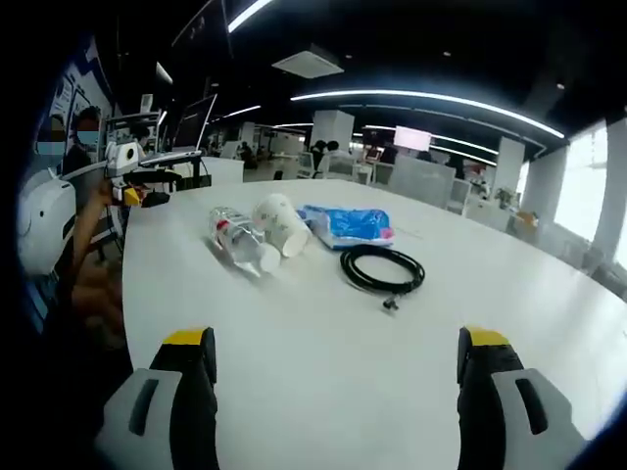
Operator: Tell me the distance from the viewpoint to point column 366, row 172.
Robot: Roughly 3.52 meters.
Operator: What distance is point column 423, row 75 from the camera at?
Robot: Roughly 2.52 meters.
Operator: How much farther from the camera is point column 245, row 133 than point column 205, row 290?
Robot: Roughly 4.56 meters.
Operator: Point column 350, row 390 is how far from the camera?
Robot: Roughly 0.14 meters.
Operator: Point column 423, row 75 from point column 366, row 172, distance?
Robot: Roughly 2.18 meters.
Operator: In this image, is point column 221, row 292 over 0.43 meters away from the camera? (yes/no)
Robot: No.
